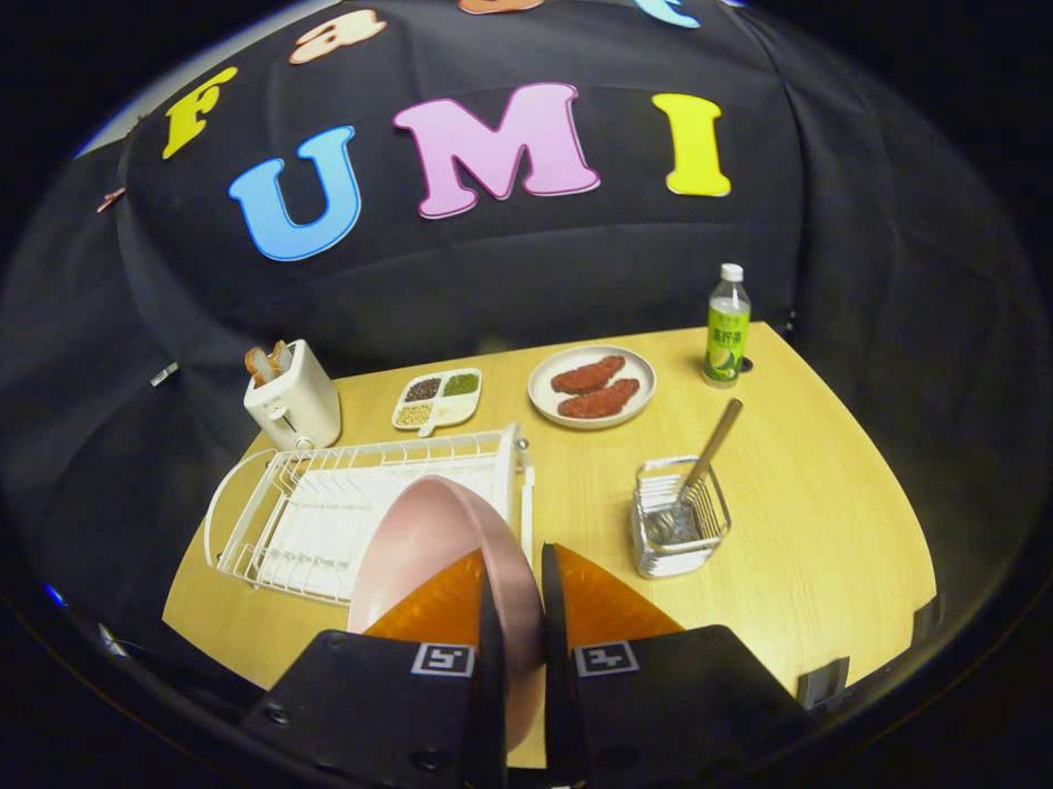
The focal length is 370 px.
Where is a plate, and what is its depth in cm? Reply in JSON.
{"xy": [564, 361], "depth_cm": 62.3}
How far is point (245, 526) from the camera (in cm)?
37.5
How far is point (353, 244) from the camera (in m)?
0.61
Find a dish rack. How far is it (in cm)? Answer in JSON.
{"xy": [324, 493], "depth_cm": 49.2}
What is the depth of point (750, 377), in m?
0.53
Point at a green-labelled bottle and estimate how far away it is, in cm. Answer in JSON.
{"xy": [728, 308], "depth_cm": 43.5}
